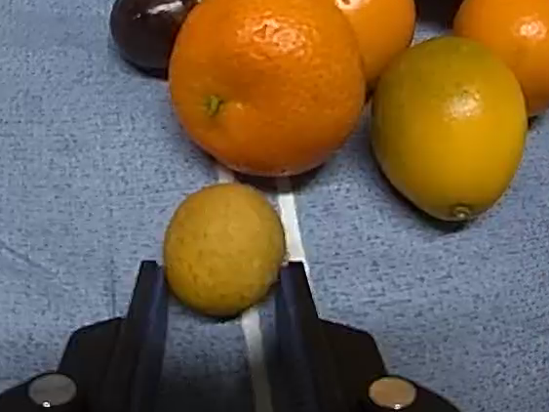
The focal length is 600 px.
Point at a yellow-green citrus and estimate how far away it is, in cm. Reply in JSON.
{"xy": [449, 127], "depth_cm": 11.9}
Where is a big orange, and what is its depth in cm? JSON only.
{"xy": [268, 78], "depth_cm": 11.8}
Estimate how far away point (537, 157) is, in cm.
15.2
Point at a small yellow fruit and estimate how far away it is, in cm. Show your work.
Position in the image: (224, 249)
Endpoints: (195, 311), (251, 187)
Span in pixels = √((251 - 195)² + (311 - 187)²) = 136 px
Real span ≈ 2.7 cm
Distance = focal length · real span / span in pixels = 600 · 2.7 / 136 = 11.9 cm
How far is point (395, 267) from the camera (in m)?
0.132
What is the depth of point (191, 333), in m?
0.122
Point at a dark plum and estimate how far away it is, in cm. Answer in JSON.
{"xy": [161, 15], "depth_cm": 14.6}
